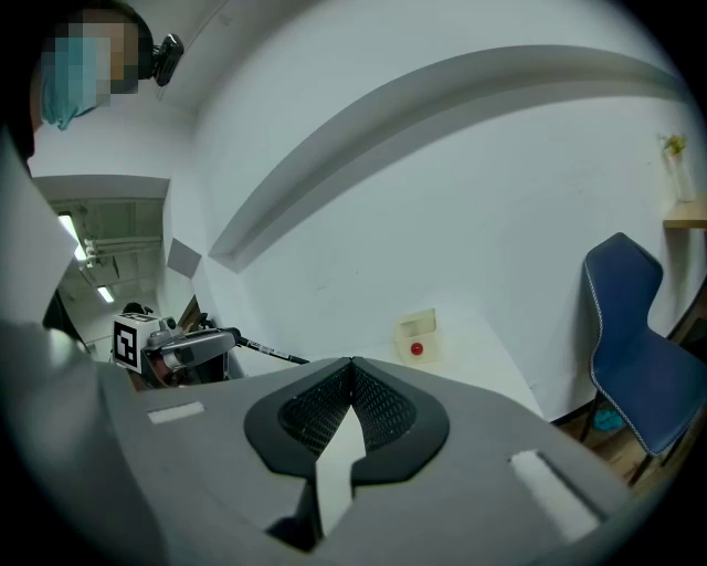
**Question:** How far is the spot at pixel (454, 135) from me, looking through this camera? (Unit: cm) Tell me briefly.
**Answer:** Roughly 37.1 cm.

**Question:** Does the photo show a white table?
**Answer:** Yes

